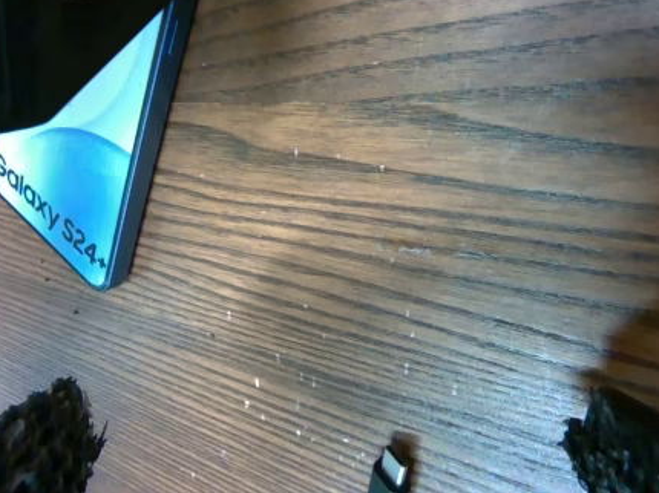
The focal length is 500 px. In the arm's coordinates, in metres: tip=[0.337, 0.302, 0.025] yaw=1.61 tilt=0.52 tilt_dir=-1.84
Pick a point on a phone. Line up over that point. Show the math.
Phone: pixel (75, 163)
Where the gripper would land: (412, 335)
Gap right in the picture ≈ -0.118 m
Gap up in the picture ≈ 0.035 m
Picture right, in the arm's axes = (cos(yaw), sin(yaw)) = (cos(1.61), sin(1.61)) = (-0.039, 0.999)
Picture up, in the arm's axes = (-sin(yaw), cos(yaw)) = (-0.999, -0.039)
Move = gap right × picture right + gap up × picture up = -0.118 × (-0.039, 0.999) + 0.035 × (-0.999, -0.039) = (-0.030, -0.119) m
Goal = tip + move = (0.337, 0.302) + (-0.030, -0.119) = (0.307, 0.183) m
Length of the move = √((-0.030)² + (-0.119)²) = 0.123 m
Already lined up (within 0.02 m)? 0.123 ≥ 0.02, so no
